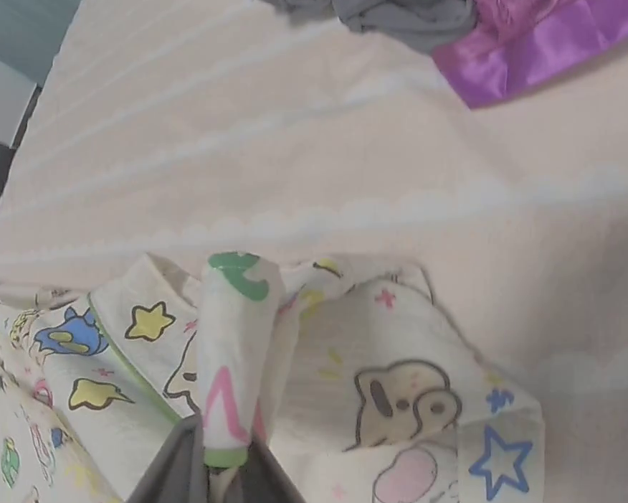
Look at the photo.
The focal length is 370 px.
### camera to the spot at (459,27) distance pls
about 16.7 cm

### Any idea how far the spot at (484,88) is from the spot at (459,27)?
about 3.2 cm

### Depth of the spot at (114,103) from the viewer?
about 35.6 cm

